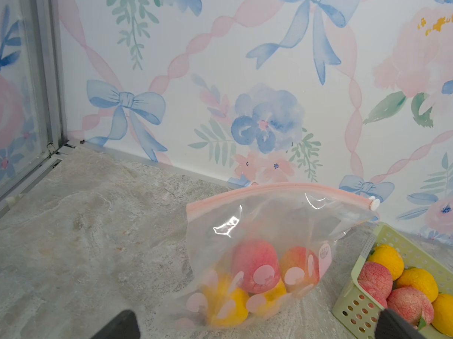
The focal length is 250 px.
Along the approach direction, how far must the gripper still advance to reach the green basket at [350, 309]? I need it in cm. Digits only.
18.8

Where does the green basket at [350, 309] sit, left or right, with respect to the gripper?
right

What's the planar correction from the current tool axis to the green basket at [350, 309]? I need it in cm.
13.8 to the right, 24.7 down

